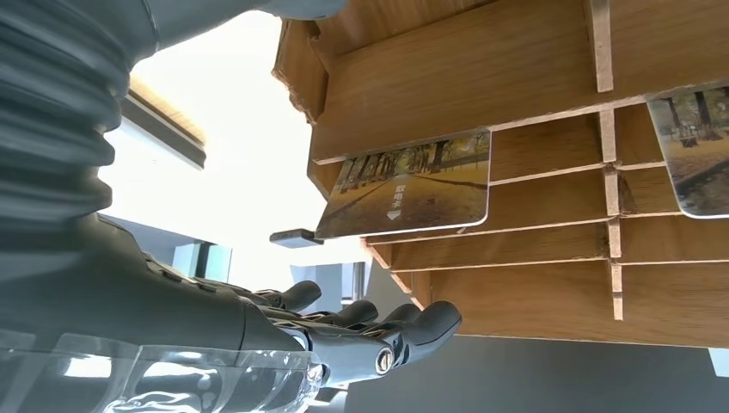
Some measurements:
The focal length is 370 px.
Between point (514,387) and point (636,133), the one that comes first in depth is point (636,133).
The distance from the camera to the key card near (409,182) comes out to 12.2 cm.
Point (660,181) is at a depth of 13.4 cm.
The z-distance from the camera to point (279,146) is 32.0 cm.
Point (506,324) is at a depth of 21.3 cm.
